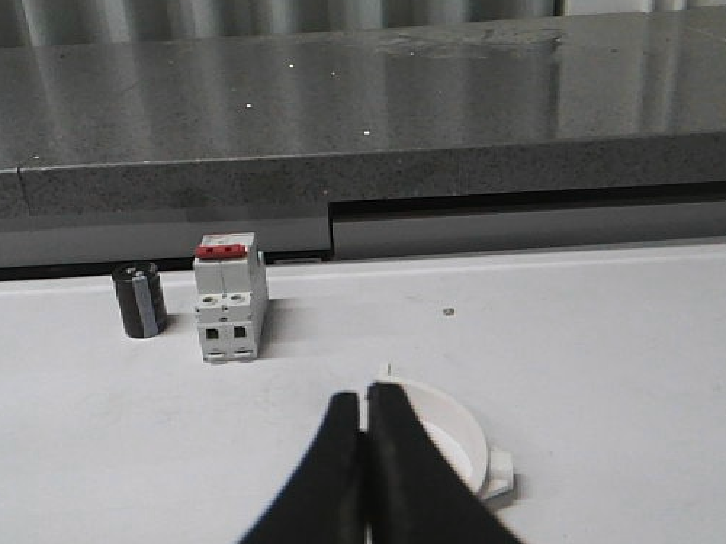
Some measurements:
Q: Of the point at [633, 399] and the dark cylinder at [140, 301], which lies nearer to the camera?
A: The point at [633, 399] is closer.
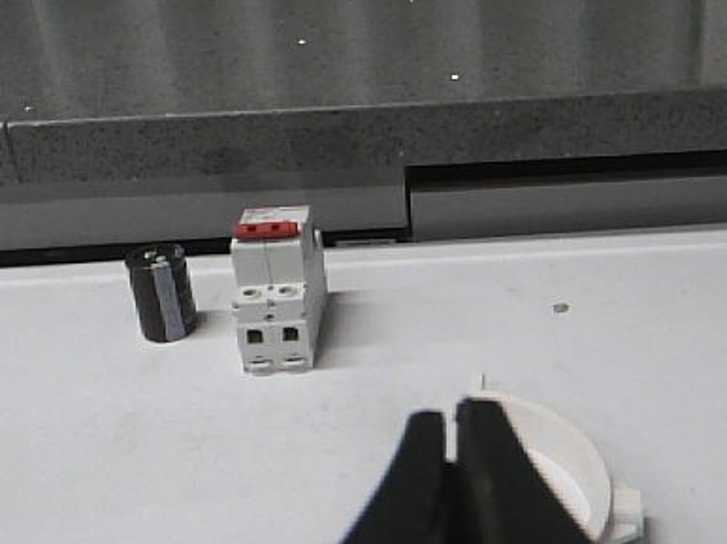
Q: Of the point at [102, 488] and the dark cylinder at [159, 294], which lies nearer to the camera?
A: The point at [102, 488] is closer.
